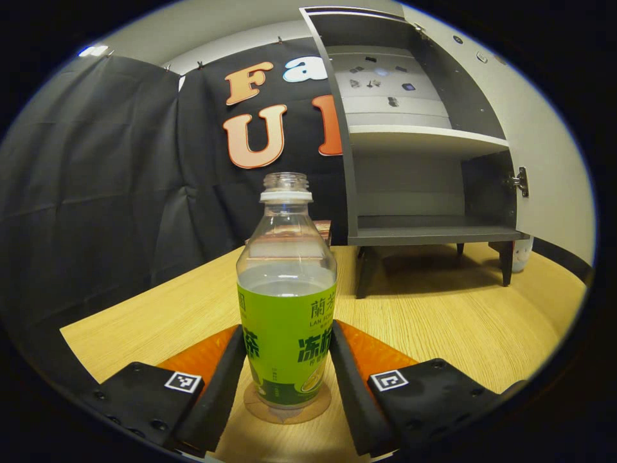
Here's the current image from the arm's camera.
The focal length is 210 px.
The range from the camera to point [205, 163] is 33in.
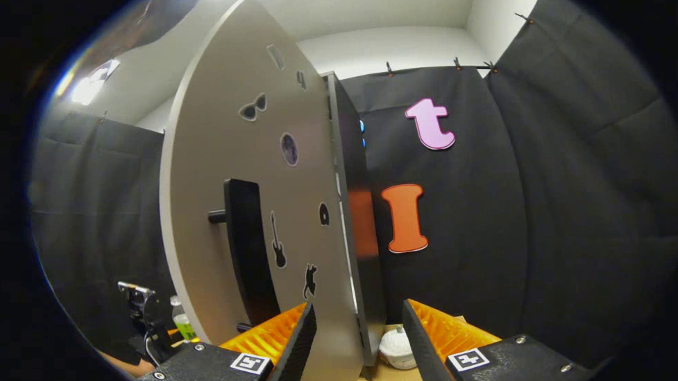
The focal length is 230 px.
The range from the camera to point [377, 207] is 26in.
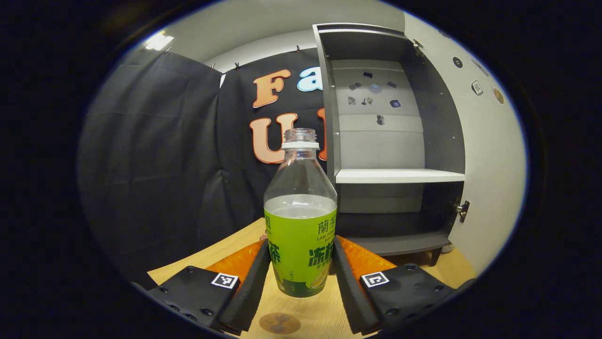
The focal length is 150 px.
The range from the camera to point [319, 119] is 29in.
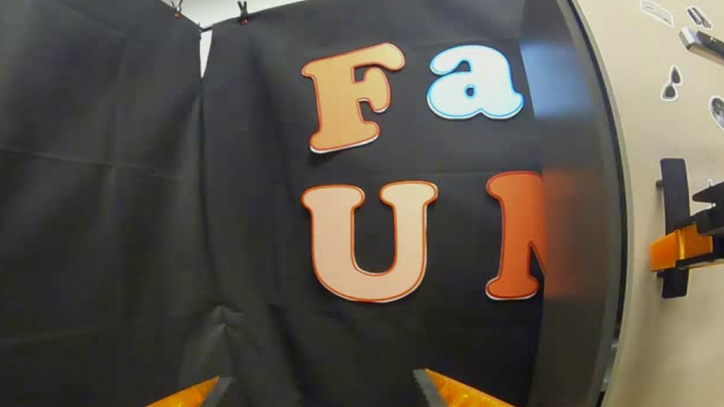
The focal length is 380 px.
The range from the camera to point [571, 8] is 14in.
